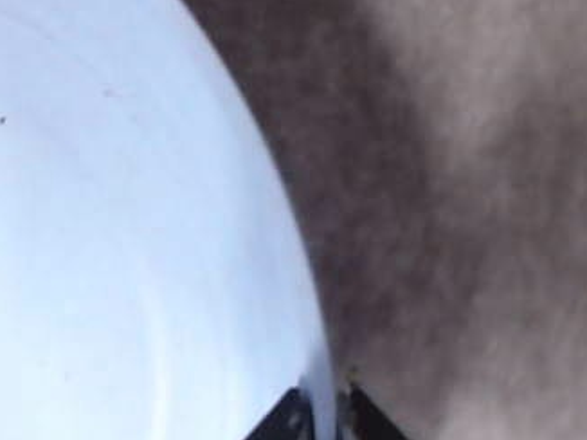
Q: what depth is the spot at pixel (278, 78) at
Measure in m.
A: 0.136 metres
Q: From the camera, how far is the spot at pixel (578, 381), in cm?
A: 12.7 centimetres
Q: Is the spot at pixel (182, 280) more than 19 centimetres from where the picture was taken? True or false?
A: false
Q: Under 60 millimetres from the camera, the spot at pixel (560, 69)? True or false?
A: false
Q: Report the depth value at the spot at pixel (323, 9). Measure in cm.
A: 13.2 centimetres
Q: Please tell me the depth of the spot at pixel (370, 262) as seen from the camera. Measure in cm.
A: 13.6 centimetres
